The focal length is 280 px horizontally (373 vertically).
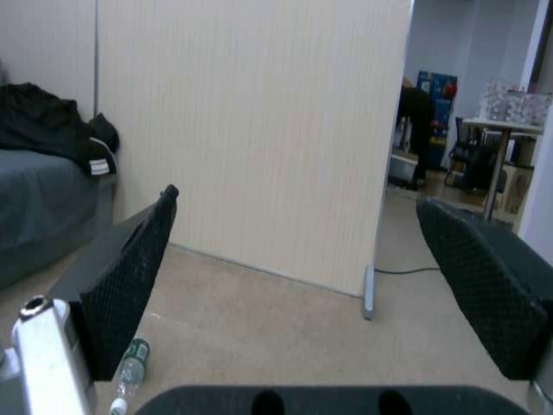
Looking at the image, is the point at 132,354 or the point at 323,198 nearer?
the point at 132,354

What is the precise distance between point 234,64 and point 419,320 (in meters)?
1.023

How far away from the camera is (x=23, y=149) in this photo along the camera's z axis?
0.998m

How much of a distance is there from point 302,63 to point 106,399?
97.2 centimetres

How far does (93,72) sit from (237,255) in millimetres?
868

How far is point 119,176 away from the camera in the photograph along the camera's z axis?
1.277m

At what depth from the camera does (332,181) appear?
1.103 meters

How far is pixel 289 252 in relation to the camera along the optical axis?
3.836ft

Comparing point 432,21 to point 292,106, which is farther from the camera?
point 432,21

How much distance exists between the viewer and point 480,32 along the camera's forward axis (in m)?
5.733

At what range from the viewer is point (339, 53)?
3.407 feet

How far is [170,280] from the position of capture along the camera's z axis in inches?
40.73

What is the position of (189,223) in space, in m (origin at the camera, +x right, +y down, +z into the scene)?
(-0.390, 0.050, 1.243)

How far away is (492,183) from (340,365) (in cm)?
283.4

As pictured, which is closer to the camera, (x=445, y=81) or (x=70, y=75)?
(x=70, y=75)

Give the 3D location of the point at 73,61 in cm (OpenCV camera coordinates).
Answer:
(-90.1, -48.4, 123.0)

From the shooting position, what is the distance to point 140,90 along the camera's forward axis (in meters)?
1.200

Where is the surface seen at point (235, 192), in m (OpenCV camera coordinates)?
(-0.177, -0.050, 1.182)

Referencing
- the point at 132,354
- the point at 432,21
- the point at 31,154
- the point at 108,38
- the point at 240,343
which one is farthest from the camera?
the point at 432,21

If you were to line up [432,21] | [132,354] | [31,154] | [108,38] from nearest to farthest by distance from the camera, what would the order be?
1. [132,354]
2. [31,154]
3. [108,38]
4. [432,21]

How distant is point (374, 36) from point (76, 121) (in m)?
1.233

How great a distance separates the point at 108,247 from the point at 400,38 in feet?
3.699

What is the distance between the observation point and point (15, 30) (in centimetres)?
125.8
